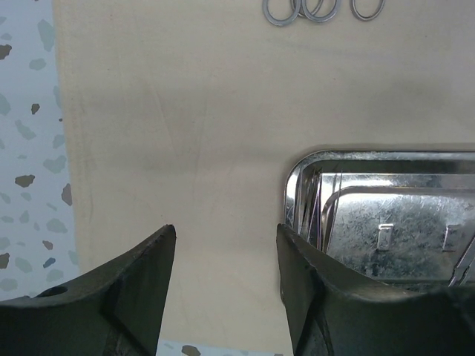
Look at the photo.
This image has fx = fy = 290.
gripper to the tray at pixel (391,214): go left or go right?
right
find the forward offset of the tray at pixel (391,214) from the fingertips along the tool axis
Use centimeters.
6.5
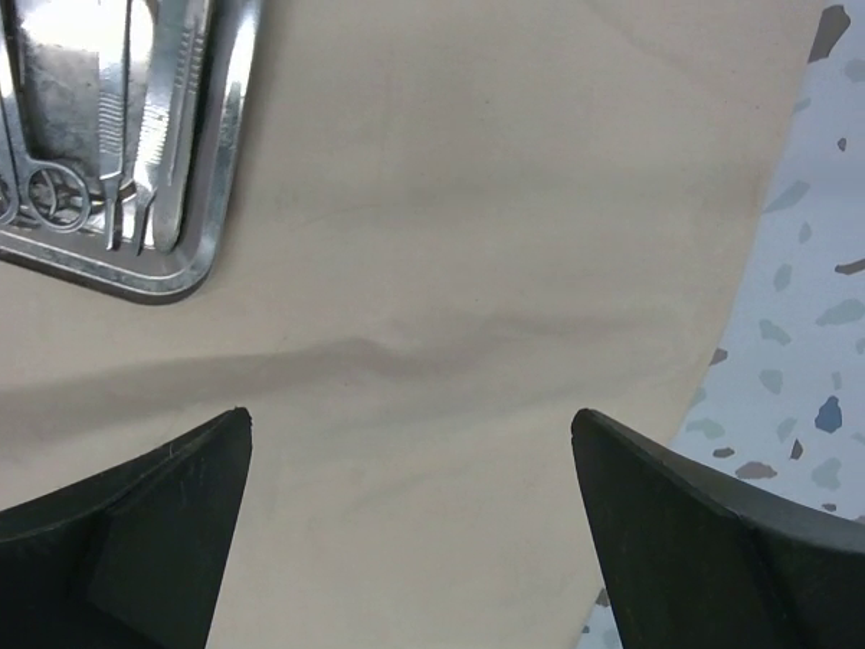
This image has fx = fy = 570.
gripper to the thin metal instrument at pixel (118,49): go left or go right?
left
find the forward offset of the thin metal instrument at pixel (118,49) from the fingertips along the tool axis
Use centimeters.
13.9
